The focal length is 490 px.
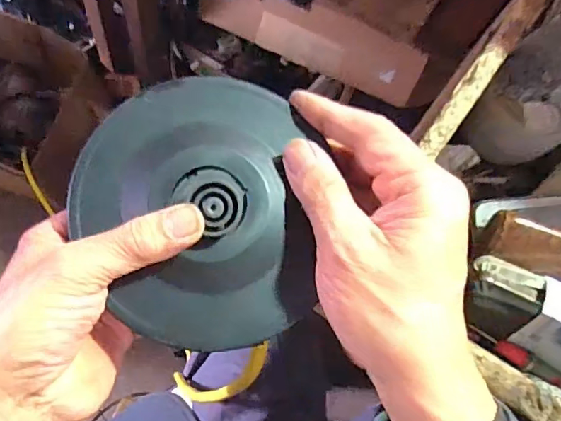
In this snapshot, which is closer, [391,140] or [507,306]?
[391,140]

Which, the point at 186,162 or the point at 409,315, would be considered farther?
the point at 186,162

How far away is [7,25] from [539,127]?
0.871m

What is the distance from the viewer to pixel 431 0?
1.389 ft

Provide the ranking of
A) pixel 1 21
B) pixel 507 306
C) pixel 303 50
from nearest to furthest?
pixel 507 306 < pixel 303 50 < pixel 1 21

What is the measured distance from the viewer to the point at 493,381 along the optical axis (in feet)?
0.941

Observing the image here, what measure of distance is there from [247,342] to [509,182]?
29.1 cm

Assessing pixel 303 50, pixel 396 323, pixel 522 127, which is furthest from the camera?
pixel 303 50

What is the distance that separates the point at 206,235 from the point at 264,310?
1.81 inches

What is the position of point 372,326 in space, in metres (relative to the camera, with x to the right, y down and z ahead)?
(0.037, 0.049, 0.218)

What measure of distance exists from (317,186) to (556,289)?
0.634 ft

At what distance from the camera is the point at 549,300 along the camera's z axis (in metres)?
0.334

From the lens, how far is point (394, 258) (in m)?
0.221

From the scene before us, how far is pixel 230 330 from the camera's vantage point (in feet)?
0.768

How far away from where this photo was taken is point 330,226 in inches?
9.05

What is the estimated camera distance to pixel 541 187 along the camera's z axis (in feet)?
1.391

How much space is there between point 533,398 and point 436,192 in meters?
0.138

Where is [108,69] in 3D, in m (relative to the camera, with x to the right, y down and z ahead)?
(-0.370, -0.301, 1.004)

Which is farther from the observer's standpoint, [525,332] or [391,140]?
[525,332]

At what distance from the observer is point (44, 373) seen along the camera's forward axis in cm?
20.1

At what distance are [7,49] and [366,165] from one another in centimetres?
88.3

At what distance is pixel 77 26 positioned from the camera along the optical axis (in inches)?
40.06

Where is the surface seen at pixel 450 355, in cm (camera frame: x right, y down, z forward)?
(7.2, 6.4, 23.2)
